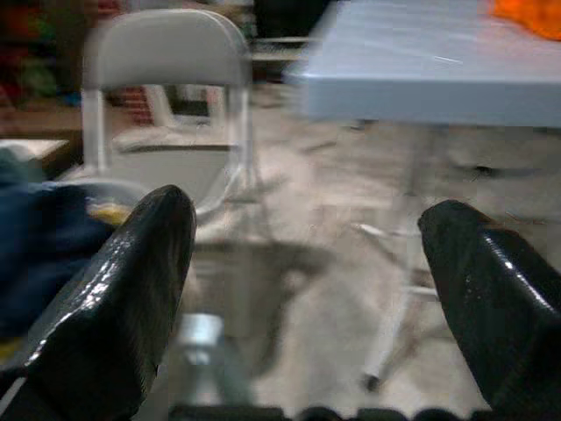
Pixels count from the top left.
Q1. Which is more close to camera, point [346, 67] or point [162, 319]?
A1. Point [162, 319]

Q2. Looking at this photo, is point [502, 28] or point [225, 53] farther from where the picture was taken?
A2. Point [225, 53]

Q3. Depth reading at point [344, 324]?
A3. About 0.96 m

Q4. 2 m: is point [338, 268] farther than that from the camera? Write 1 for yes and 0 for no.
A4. 0

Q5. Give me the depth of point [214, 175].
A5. About 0.87 m

